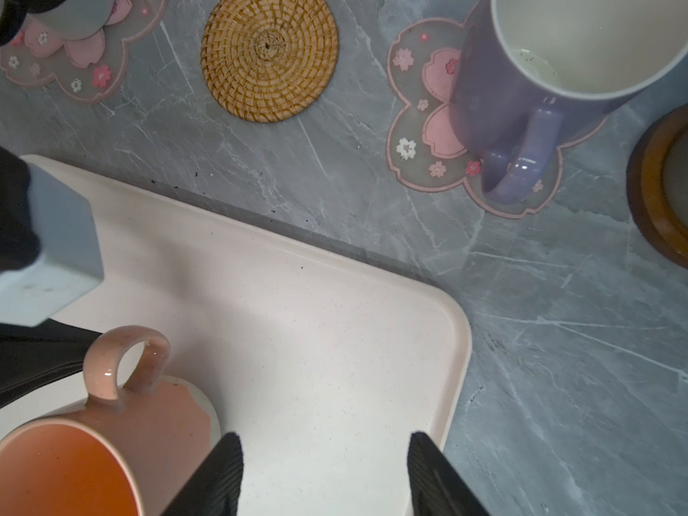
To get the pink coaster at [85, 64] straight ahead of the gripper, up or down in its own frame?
The gripper should go up.
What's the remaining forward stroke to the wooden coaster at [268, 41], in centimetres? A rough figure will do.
The wooden coaster at [268, 41]: 23 centimetres.
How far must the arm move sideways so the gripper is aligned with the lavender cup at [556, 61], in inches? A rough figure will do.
Should be 6 inches right.
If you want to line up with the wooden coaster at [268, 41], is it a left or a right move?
Left, as far as I can tell.
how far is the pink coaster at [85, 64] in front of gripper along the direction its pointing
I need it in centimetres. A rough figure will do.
That'd be 24 centimetres.
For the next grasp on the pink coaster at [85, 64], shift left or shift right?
left
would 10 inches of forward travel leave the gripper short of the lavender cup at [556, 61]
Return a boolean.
false
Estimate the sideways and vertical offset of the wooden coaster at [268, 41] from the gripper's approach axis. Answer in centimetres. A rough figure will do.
You'd move 4 centimetres left and 13 centimetres up.
